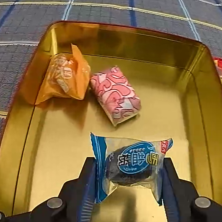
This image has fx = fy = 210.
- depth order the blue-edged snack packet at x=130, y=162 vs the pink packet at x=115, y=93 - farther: the pink packet
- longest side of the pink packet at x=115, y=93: 5 cm
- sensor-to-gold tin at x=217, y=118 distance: 19 cm
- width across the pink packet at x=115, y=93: 3 cm
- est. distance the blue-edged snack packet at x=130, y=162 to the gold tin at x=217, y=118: 11 cm
